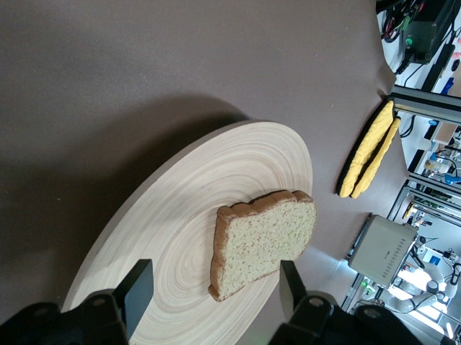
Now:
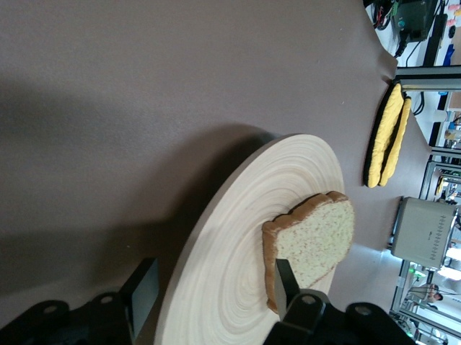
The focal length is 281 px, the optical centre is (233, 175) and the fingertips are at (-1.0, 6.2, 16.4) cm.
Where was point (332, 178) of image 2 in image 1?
[301, 177]
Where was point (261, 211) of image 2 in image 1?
[219, 194]
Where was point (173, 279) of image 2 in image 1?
[97, 242]
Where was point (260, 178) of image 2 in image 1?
[222, 158]
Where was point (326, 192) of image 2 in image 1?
[292, 190]
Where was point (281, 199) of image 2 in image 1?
[244, 187]
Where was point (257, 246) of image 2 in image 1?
[209, 229]
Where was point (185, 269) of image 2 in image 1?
[113, 235]
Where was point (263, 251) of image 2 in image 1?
[214, 236]
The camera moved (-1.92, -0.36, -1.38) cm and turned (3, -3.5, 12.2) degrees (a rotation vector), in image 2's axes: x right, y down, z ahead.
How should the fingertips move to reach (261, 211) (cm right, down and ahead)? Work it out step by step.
Match in image 1: (219, 194)
Lens distortion: small
Without the rotation = (219, 194) rotated by (-3, 3.5, -12.2) degrees = (242, 209)
Disparity in x = 242 − 261 = -19 px
Pixels from centre = 242 − 233 = 9 px
Depth = (focal length × move right − pixels from centre × move ahead) / disparity = (281 × (-1.92) − 9 × (-1.38)) / (-19) = (-539.52 − (-12.42)) / (-19) = -527.1 / (-19) = 27.7 cm
Right of the camera = (x − centre x) × depth / focal length = (261 − 233) × 27.7 / 281 = 2.8 cm
Down from the camera = (y − centre y) × depth / focal length = (211 − 175) × 27.7 / 281 = 3.5 cm
Offset = (right, down, depth) − fingertips = (2.8, 3.5, 27.7) − (-1.0, 6.2, 16.4) = (3.8, -2.7, 11.3) cm
Is that point where the fingertips would close? no
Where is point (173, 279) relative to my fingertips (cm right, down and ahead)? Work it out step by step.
Match in image 1: (97, 242)
Lens distortion: small
Without the rotation = (97, 242) rotated by (-3, 3.5, -12.2) degrees = (134, 281)
Disparity in x = 134 − 173 = -39 px
Pixels from centre = 134 − 233 = -99 px
Depth = (focal length × move right − pixels from centre × move ahead) / disparity = (281 × (-1.92) − (-99) × (-1.38)) / (-39) = (-539.52 − 136.62) / (-39) = -676.14 / (-39) = 17.3 cm
Right of the camera = (x − centre x) × depth / focal length = (173 − 233) × 17.3 / 281 = -3.7 cm
Down from the camera = (y − centre y) × depth / focal length = (279 − 175) × 17.3 / 281 = 6.4 cm
Offset = (right, down, depth) − fingertips = (-3.7, 6.4, 17.3) − (-1.0, 6.2, 16.4) = (-2.7, 0.2, 0.9) cm
Is that point where the fingertips would close? maybe
